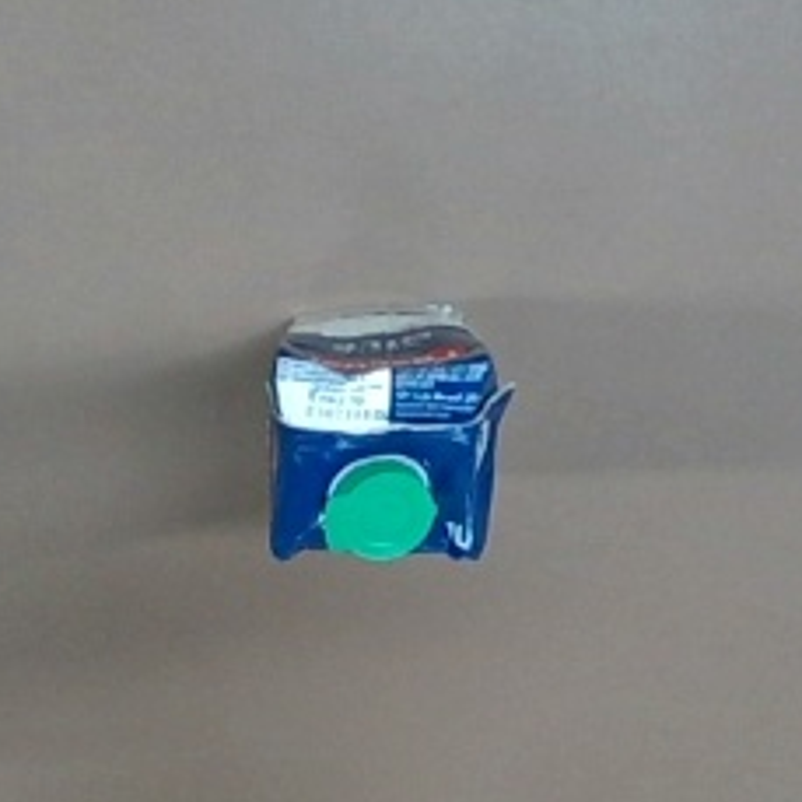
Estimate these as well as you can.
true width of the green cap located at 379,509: 3.3 cm
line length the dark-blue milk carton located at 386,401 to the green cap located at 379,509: 3.3 cm
